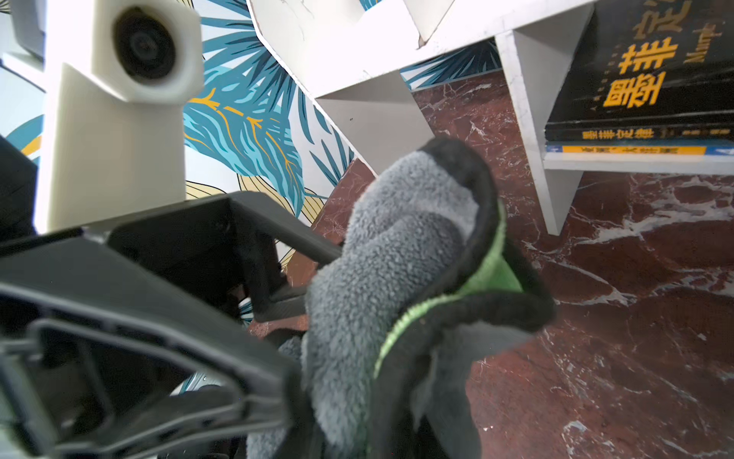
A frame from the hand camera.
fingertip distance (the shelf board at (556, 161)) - 23 centimetres
